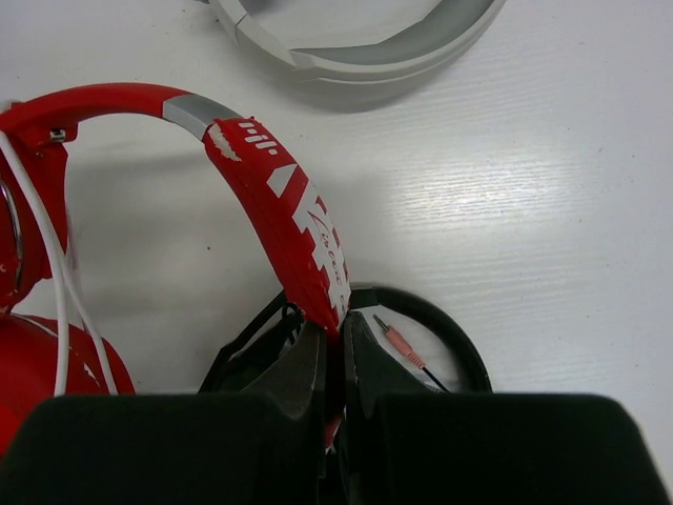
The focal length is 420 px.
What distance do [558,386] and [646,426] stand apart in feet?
0.217

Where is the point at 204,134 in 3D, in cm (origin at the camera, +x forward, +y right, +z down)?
(11.0, -3.7, -3.3)

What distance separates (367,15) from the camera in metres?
0.265

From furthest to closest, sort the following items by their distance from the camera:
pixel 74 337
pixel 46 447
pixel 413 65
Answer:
pixel 413 65 → pixel 74 337 → pixel 46 447

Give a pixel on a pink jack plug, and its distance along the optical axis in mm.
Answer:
(405, 345), 276 mm

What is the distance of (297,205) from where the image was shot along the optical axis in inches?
4.56

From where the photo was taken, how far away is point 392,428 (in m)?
0.033

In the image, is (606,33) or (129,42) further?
(129,42)

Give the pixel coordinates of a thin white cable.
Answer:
(58, 280)

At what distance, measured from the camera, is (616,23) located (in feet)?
0.839

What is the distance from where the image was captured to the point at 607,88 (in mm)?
260

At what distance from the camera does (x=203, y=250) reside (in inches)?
11.42

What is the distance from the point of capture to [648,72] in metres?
0.258

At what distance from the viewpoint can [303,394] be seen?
2.95 inches

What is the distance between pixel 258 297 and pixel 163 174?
10.8 cm

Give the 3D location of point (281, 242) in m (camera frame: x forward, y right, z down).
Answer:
(0.114, -0.017, -0.004)

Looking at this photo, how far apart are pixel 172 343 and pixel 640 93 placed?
14.03 inches

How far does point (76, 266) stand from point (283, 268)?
0.825ft

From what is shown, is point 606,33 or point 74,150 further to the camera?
point 74,150
